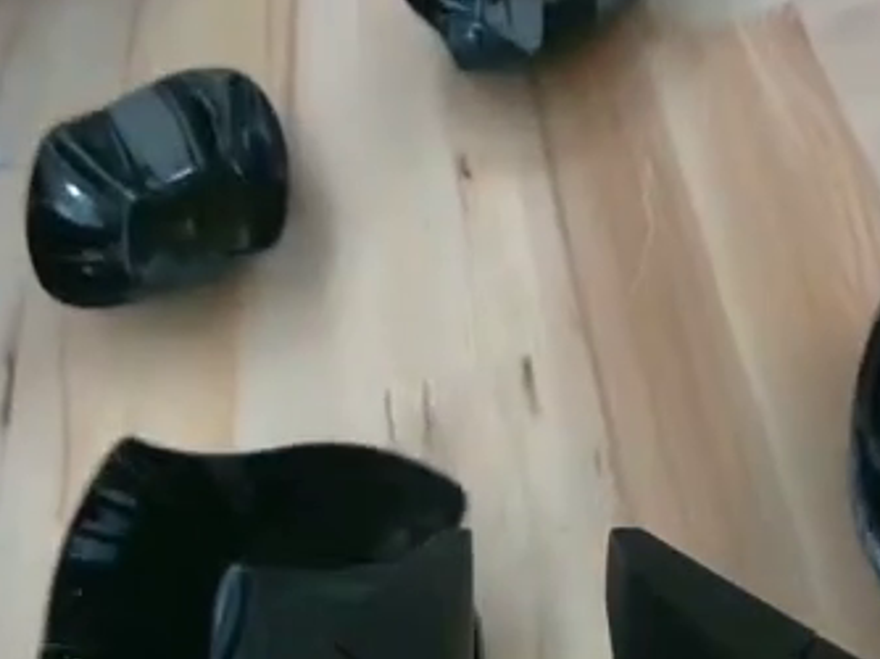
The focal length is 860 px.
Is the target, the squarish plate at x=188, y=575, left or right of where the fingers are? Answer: The squarish plate at x=188, y=575? left.
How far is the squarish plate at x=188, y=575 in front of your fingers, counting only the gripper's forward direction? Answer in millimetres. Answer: I'd say 61 millimeters.
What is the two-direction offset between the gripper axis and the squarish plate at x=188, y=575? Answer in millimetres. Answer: You'd move 69 millimeters left and 36 millimeters down.
